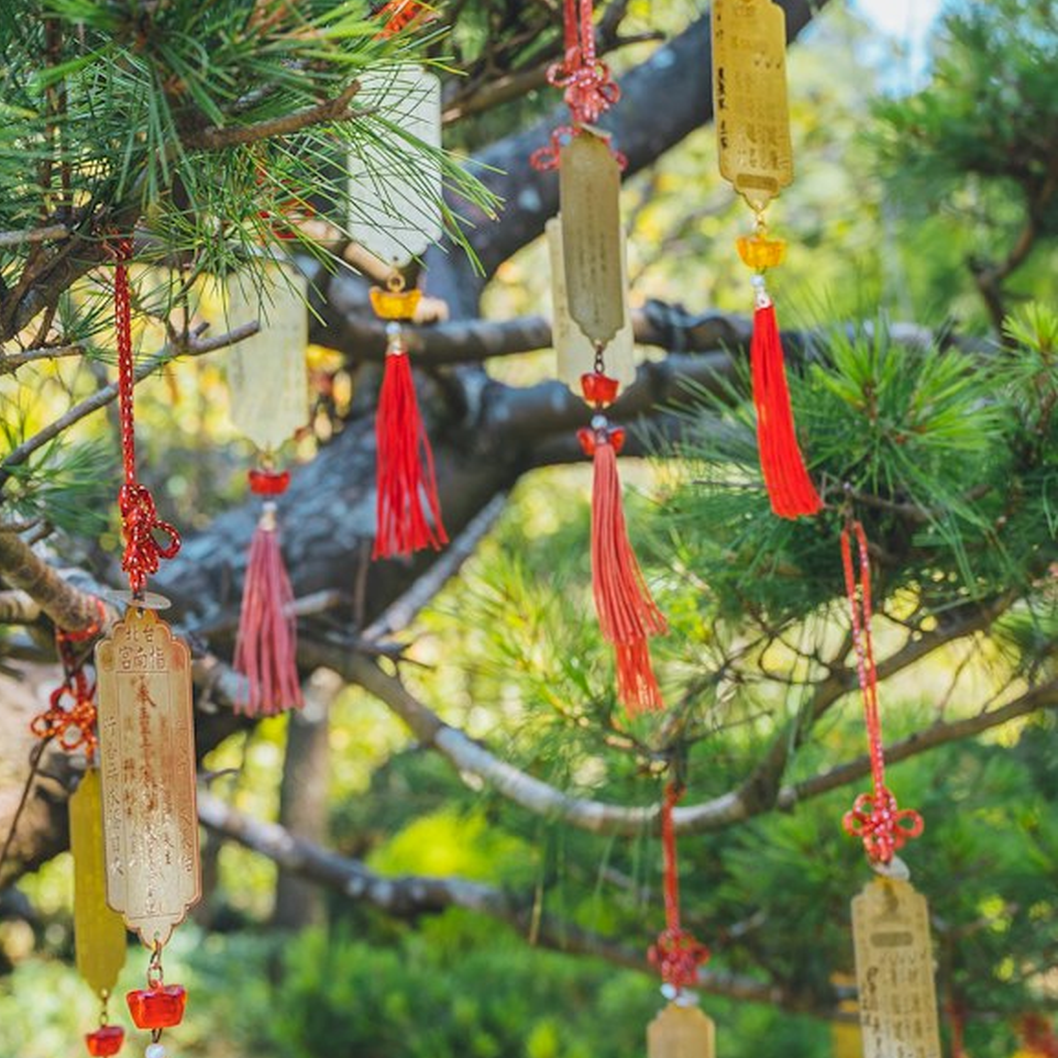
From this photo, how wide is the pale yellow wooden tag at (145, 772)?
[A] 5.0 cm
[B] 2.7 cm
[B]
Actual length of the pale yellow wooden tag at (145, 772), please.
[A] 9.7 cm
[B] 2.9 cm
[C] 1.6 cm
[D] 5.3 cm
[A]
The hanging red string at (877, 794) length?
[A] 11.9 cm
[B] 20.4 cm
[A]
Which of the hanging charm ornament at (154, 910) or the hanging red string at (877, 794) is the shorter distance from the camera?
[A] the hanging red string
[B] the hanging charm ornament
[B]
